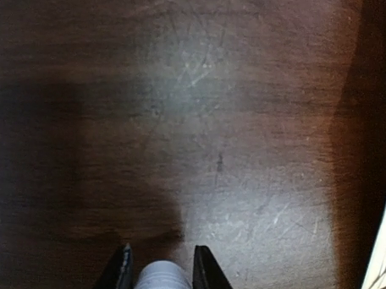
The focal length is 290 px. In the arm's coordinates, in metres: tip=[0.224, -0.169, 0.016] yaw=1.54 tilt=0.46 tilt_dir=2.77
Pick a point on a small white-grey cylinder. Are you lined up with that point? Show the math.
Small white-grey cylinder: pixel (161, 285)
Spot straight below the gripper: (162, 259)
Offset right in the image ≈ -0.003 m
Offset up in the image ≈ -0.003 m
Image right, in the arm's axes = (cos(yaw), sin(yaw)) = (cos(1.54), sin(1.54)) = (0.031, 1.000)
Image up, in the arm's axes = (-sin(yaw), cos(yaw)) = (-1.000, 0.031)
Move = offset right · image right + offset up · image up = -0.003 · (0.031, 1.000) + (-0.003) · (-1.000, 0.031) = (0.003, -0.003) m
New position = tip + move = (0.224, -0.169) + (0.003, -0.003) = (0.227, -0.172) m
Length of the move = √(0.003² + (-0.003)²) = 0.004 m
Lined up (within 0.02 m)? 0.004 < 0.02, so yes
